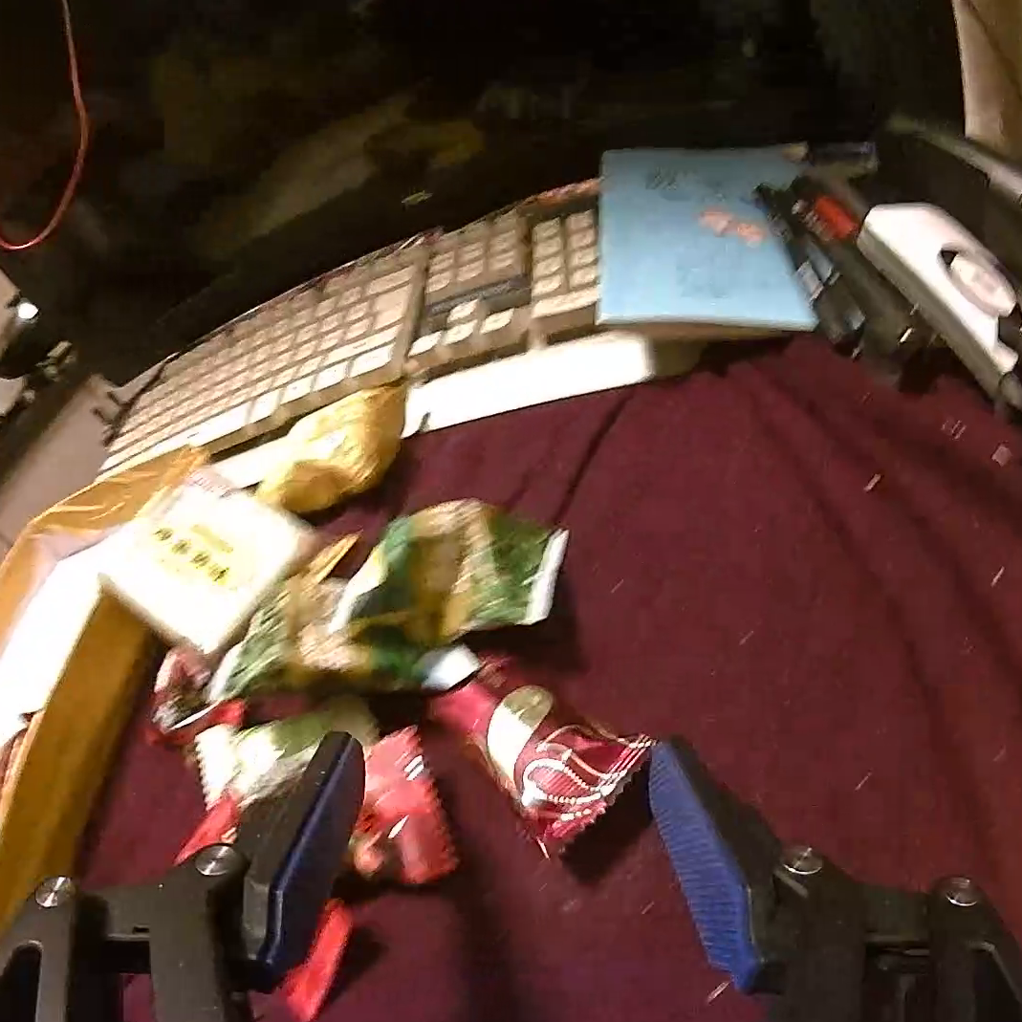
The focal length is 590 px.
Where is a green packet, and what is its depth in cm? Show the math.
Pixel: (450, 571)
Endpoints: (365, 562), (553, 588)
Apparent size = √((553 - 365)² + (588 - 562)²) = 190 px
Real size ≈ 5.1 cm
Distance from the camera = focal length × real size / apparent size = 590 × 5.1 / 190 = 15.8 cm
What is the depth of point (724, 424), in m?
0.193
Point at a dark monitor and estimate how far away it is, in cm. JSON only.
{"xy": [286, 118], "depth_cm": 25.7}
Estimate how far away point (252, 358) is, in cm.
34.4
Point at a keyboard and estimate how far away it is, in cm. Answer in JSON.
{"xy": [498, 291], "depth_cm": 27.3}
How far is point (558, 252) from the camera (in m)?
0.268
